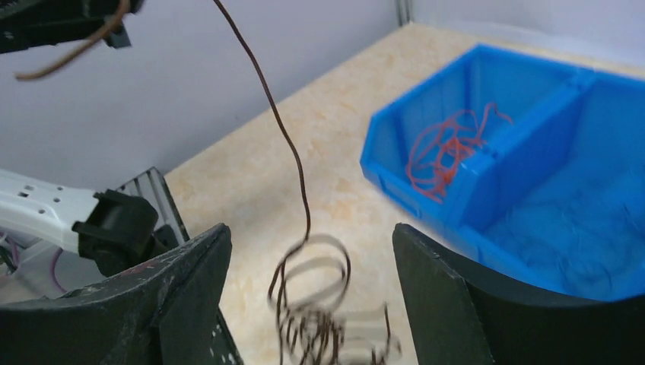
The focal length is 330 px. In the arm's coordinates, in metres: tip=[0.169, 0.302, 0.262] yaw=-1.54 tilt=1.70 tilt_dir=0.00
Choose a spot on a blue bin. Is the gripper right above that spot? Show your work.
Blue bin: pixel (541, 212)
Where the gripper would land: below the picture
Error right in the picture ≈ 0.207 m
Error up in the picture ≈ 0.164 m
Picture right, in the arm's axes = (cos(yaw), sin(yaw)) = (cos(-1.54), sin(-1.54)) = (0.031, -1.000)
Picture up, in the arm's axes = (-sin(yaw), cos(yaw)) = (1.000, 0.031)
Move = error right × picture right + error up × picture up = 0.207 × (0.031, -1.000) + 0.164 × (1.000, 0.031) = (0.170, -0.202) m
Target = tip + move = (0.169, 0.302) + (0.170, -0.202) = (0.339, 0.100) m
Length of the move = √(0.170² + (-0.202)²) = 0.264 m
Lined up (within 0.02 m)? 0.264 ≥ 0.02, so no
